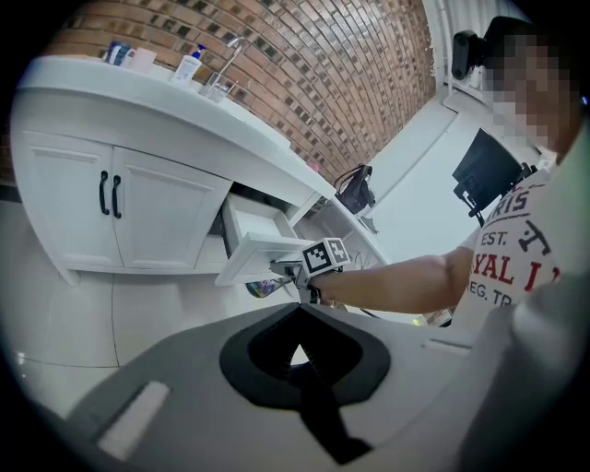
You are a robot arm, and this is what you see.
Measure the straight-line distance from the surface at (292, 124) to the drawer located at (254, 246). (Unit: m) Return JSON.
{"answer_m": 0.846}
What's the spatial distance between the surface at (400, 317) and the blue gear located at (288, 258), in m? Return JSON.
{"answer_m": null}
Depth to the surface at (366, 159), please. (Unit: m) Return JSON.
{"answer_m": 1.303}
